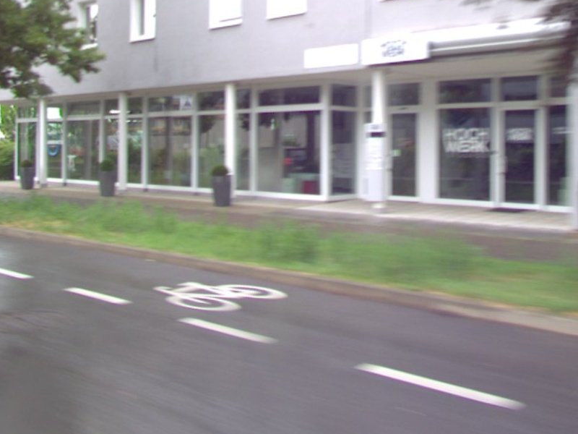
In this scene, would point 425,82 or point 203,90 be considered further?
point 203,90

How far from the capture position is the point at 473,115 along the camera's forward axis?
58.5 ft

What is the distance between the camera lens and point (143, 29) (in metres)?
21.8

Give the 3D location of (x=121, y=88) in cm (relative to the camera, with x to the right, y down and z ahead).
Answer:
(-504, -379, 2183)

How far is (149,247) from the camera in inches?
409

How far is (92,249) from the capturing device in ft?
34.4

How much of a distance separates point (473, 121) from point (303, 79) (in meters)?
4.52

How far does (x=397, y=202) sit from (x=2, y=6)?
988 cm

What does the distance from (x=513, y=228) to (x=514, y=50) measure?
3.18 meters

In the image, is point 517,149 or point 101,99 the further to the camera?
point 101,99

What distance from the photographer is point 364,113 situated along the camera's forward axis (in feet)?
59.9

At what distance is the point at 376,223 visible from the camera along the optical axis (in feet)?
49.6

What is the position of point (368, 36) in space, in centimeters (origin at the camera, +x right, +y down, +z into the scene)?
(171, -376, 1508)

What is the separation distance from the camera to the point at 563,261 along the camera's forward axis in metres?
9.67

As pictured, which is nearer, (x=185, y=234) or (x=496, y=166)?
(x=185, y=234)

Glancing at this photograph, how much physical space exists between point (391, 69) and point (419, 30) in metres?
1.02

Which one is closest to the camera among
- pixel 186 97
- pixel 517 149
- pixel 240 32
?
pixel 517 149

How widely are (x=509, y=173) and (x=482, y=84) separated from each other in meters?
2.05

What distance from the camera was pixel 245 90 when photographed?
64.1 ft

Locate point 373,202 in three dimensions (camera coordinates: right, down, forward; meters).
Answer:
(1.82, -0.32, 15.30)

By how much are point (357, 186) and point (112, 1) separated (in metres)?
9.79

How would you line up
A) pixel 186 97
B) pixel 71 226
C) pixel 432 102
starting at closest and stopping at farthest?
pixel 71 226 → pixel 432 102 → pixel 186 97

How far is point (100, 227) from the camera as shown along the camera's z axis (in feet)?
41.2
